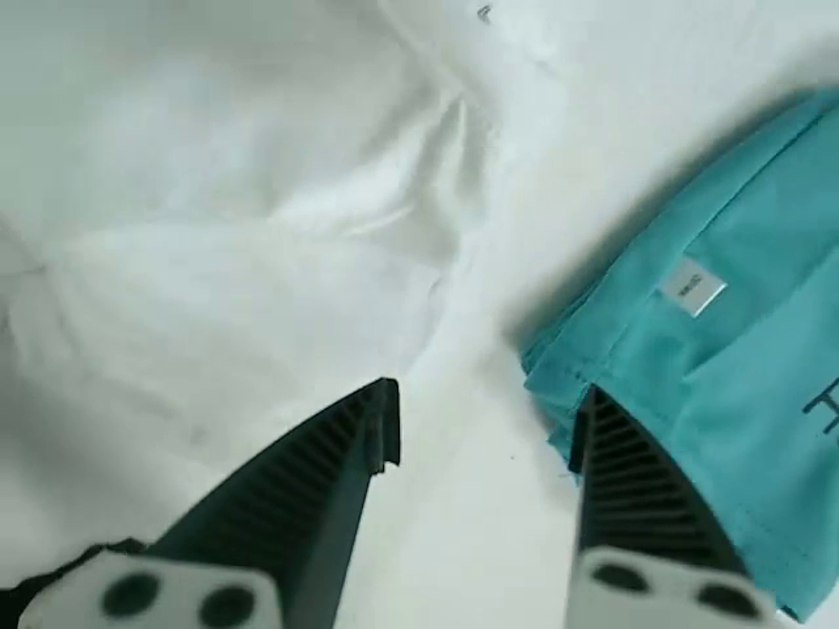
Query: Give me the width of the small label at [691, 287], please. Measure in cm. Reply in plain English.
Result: That'd be about 1.5 centimeters.
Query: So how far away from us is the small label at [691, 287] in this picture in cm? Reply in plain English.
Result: Around 18.5 centimeters.
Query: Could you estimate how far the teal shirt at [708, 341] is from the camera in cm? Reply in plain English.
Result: Somewhere near 19.2 centimeters.
